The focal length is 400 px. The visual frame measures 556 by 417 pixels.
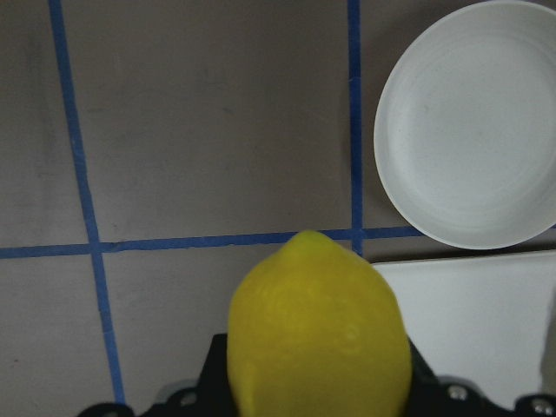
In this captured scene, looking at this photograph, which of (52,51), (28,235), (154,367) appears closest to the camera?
(52,51)

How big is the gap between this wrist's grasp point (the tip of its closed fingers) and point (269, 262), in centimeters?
5.4

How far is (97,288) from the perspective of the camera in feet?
1.22

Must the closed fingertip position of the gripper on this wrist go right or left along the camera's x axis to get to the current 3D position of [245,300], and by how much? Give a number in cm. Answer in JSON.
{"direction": "left", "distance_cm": 2.2}

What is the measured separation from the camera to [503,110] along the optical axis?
34.3 centimetres

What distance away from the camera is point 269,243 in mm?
367

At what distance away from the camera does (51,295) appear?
37.2 cm

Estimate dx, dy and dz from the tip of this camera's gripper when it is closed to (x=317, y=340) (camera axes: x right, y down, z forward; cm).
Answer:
(-0.2, -2.2, -5.2)

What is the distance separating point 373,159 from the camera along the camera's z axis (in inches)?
13.88

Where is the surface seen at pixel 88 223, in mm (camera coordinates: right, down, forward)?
(-169, 13, 357)

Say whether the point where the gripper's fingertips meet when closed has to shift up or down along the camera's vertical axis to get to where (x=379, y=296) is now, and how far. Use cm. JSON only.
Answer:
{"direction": "up", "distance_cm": 3.1}

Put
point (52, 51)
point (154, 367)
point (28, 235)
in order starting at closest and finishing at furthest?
point (52, 51) < point (28, 235) < point (154, 367)

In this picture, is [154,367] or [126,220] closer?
[126,220]

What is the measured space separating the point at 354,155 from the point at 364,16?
11.1cm

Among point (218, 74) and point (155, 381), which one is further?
point (155, 381)

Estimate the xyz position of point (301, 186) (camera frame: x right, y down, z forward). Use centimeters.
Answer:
(1.9, -2.0, 35.6)

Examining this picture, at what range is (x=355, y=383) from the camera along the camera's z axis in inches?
4.21

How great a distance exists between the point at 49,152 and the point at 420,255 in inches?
13.42

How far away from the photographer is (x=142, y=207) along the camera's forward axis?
13.99 inches

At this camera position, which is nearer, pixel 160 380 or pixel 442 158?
pixel 442 158

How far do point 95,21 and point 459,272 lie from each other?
15.02 inches

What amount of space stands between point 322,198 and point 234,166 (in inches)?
3.24

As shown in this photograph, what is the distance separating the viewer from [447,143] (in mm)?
348

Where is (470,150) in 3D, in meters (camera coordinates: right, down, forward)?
(0.165, -0.050, 0.350)

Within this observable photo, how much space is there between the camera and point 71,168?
345 mm

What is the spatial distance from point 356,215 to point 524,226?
0.482 ft

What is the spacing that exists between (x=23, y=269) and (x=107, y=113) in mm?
164
